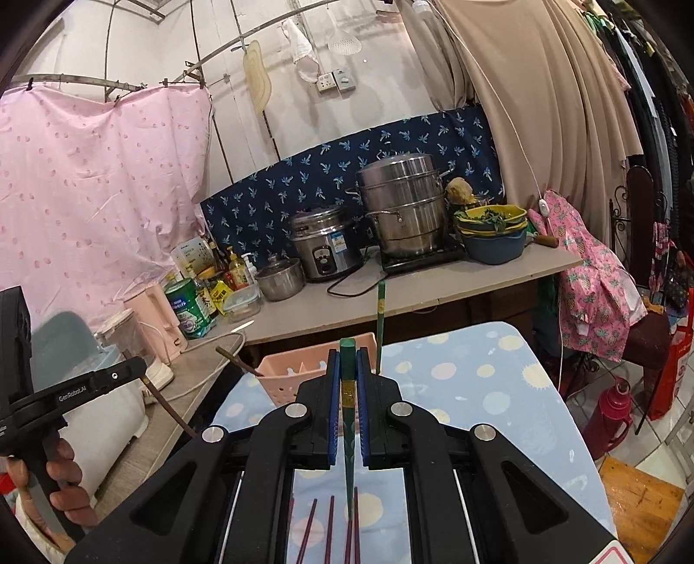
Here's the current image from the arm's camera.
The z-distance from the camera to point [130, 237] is 743mm.
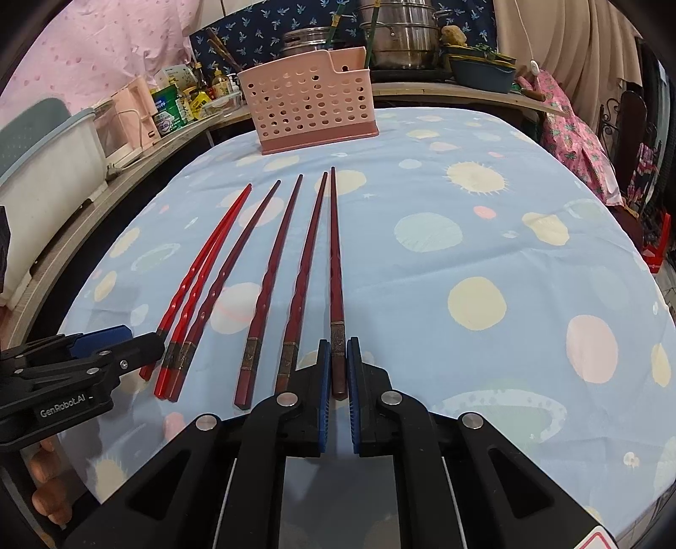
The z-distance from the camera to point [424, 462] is 47mm.
